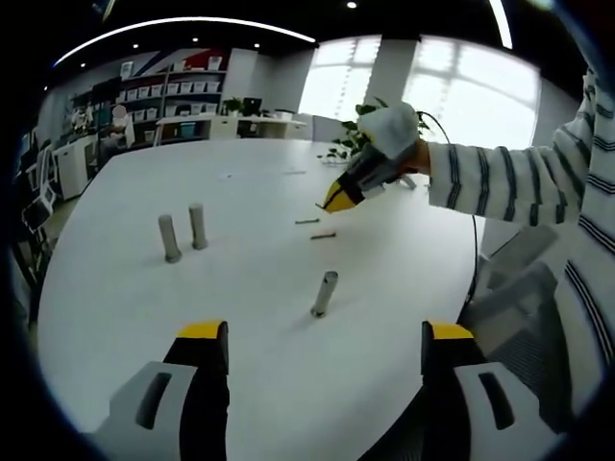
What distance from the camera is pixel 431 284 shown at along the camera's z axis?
1.018ft

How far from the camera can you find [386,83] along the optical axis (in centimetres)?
219.0

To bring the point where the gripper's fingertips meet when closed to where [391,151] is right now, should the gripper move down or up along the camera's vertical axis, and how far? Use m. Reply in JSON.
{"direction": "up", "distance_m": 0.166}

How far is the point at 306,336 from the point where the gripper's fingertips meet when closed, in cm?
9.5

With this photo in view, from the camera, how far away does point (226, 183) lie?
45.3 cm

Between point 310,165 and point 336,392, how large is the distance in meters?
0.720

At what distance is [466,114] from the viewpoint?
1.612 m

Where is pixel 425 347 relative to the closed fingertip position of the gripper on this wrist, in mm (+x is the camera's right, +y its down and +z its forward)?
(51, 0, -32)

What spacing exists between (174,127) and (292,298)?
17.278 feet

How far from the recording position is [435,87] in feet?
5.769

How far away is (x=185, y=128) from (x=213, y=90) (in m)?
1.133

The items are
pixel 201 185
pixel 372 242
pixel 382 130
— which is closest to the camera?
pixel 382 130

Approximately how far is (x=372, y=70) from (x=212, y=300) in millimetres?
3434

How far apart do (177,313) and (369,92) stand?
10.858ft

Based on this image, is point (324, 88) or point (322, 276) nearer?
point (322, 276)

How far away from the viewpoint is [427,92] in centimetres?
187.1

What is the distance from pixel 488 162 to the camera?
21.2 cm

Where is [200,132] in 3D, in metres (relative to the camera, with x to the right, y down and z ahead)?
(-2.886, -2.455, 3.754)

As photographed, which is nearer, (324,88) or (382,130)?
(382,130)

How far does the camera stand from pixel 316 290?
253 millimetres

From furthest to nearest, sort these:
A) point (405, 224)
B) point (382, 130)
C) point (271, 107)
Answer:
point (271, 107) > point (405, 224) > point (382, 130)

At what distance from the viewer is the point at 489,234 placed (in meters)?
1.526

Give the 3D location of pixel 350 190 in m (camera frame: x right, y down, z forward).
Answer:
(0.044, -0.067, 0.300)

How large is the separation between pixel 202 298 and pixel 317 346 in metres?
0.140

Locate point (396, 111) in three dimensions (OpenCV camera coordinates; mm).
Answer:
(91, -150, 202)

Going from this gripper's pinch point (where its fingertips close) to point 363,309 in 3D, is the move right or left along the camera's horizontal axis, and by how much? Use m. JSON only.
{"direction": "right", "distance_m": 0.050}
